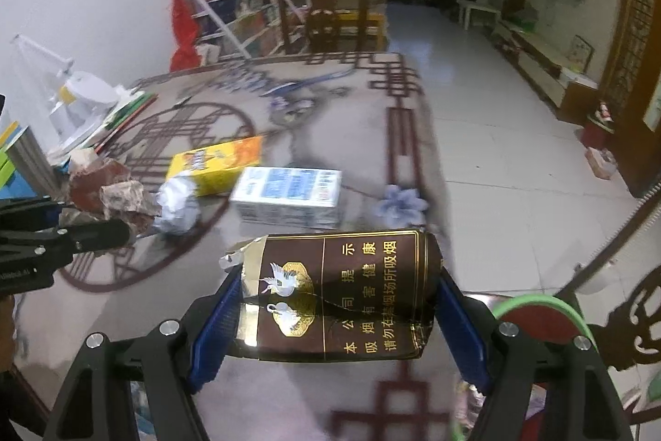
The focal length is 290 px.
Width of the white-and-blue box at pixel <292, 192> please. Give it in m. 0.063
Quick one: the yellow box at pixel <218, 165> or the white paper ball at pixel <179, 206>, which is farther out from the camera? yellow box
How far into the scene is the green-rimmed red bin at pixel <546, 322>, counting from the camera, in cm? 29.4
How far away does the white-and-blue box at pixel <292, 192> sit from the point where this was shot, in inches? 11.3
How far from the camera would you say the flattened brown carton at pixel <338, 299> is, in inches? 3.9
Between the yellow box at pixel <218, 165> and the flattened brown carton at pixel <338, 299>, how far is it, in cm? 28.4
